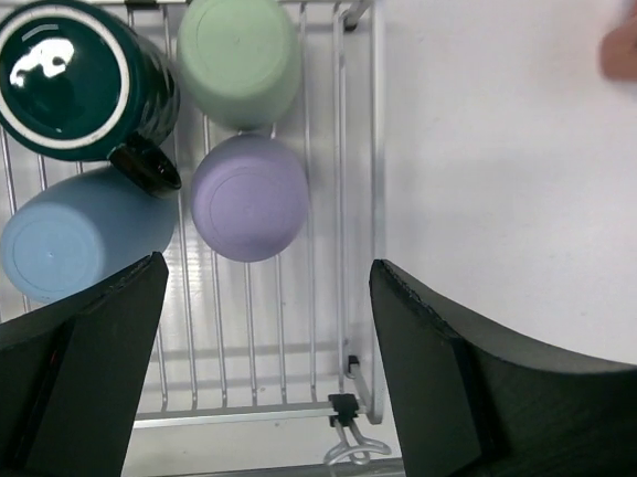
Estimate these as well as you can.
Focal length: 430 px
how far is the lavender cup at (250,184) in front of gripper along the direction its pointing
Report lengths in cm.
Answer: Approx. 6.2 cm.
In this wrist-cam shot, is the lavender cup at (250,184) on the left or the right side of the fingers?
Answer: Should be left.
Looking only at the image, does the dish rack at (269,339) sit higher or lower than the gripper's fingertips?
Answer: The dish rack at (269,339) is lower in the image.
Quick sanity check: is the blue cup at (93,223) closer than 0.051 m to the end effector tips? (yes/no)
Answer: no
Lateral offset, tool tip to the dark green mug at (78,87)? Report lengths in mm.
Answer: Should be 99 mm left.
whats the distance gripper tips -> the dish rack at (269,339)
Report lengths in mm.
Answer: Around 255 mm to the dish rack at (269,339).
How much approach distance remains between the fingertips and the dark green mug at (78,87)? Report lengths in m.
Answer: Something like 0.104 m.
